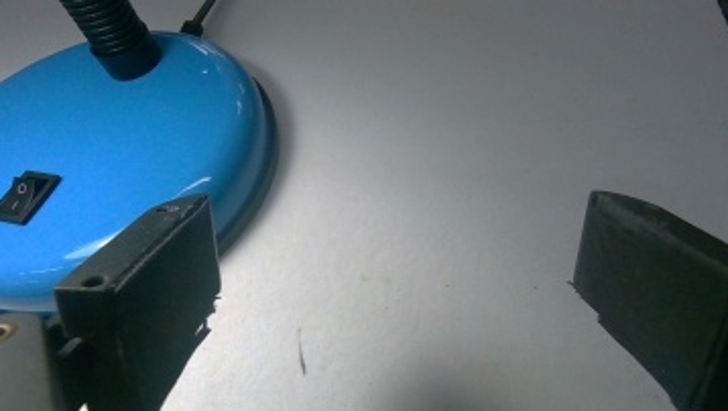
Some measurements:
When pixel [360, 33] and pixel [452, 167] are compared by camera distance, the farther is pixel [360, 33].
A straight line from pixel [440, 41] to pixel [234, 141] would be 4.6 inches long.
The vector from pixel [360, 33] to pixel [316, 147] has a length of 3.1 inches.
From the lens, pixel [234, 141] is about 6.4 inches away.
Looking at pixel [316, 147] and pixel [440, 41], the one further back is pixel [440, 41].
Looking through the camera, pixel [196, 182] is about 6.0 inches away.
The camera is separated from pixel [78, 241] by 5.6 inches.
